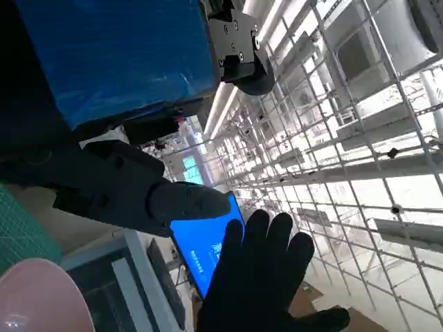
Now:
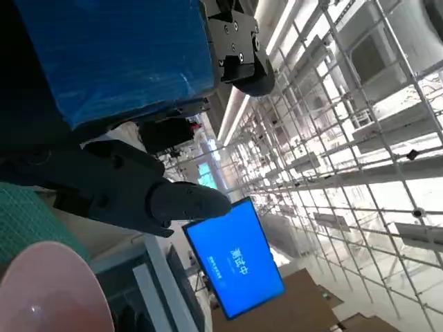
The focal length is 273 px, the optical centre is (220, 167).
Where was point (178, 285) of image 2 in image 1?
[159, 279]
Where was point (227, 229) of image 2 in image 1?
[209, 223]
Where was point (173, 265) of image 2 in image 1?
[154, 259]
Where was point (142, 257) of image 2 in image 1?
[122, 251]
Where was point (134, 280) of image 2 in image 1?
[113, 274]
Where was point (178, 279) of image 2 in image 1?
[159, 274]
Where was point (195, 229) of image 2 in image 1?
[177, 224]
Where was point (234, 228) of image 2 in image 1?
[216, 222]
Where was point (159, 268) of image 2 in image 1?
[139, 262]
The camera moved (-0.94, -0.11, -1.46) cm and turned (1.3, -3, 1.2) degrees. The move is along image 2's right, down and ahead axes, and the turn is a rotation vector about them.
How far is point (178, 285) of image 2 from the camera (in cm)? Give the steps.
Match in image 1: (159, 279)
Lens distortion: small
Corrected for the turn = (159, 279) rotated by (-1.3, 3, -1.2) degrees = (176, 286)
Shift in x = 176 - 178 = -2 px, too small to triangulate
Depth ≈ 102.5 cm
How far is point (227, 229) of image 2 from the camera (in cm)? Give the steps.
Match in image 1: (209, 223)
Lens distortion: small
Corrected for the turn = (209, 223) rotated by (-1.3, 3, -1.2) degrees = (225, 230)
Shift in x = 225 - 227 = -2 px, too small to triangulate
Depth ≈ 109.0 cm
